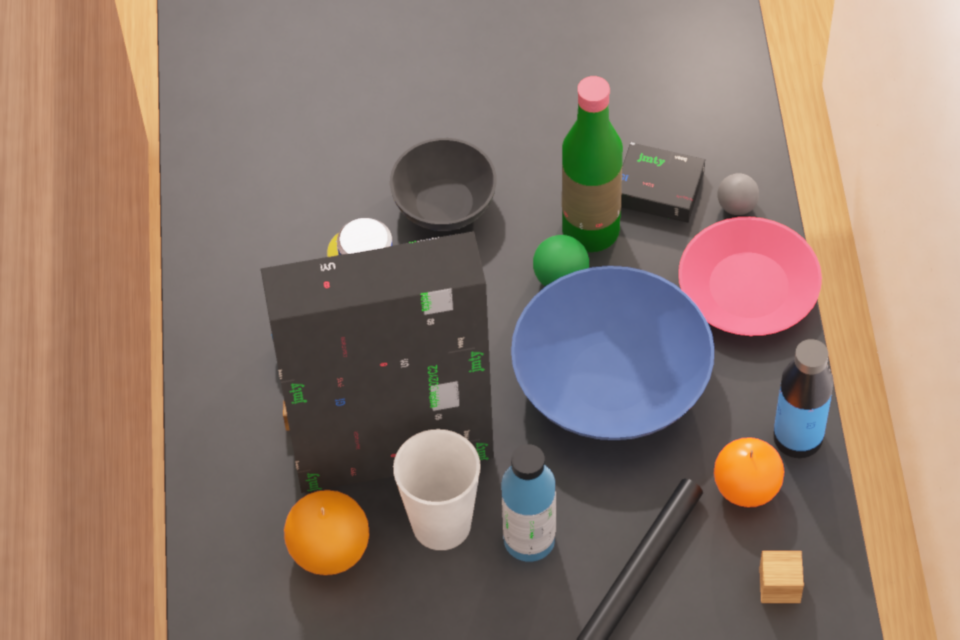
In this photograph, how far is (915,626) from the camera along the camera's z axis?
123.91 inches

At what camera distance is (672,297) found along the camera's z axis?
2384 mm

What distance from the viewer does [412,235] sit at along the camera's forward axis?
2.484 meters

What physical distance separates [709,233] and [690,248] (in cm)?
2.8

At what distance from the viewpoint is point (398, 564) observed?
227.8cm

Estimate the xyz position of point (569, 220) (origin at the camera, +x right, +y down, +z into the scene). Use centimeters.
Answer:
(9.1, -10.1, 243.6)

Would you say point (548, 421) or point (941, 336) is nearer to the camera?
point (548, 421)

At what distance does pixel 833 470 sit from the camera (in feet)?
7.612

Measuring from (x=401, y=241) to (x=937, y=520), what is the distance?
0.951 m

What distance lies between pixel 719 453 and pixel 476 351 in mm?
304

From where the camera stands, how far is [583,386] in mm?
2374

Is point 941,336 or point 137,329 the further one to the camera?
point 137,329

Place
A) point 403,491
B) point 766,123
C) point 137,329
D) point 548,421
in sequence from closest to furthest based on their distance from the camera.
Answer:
point 403,491 → point 548,421 → point 766,123 → point 137,329

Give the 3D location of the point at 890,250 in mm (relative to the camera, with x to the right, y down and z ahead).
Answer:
(550, -93, 3225)

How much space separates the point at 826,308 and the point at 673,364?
1.086 m

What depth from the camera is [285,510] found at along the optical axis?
91.04 inches

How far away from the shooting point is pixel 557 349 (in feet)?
7.849
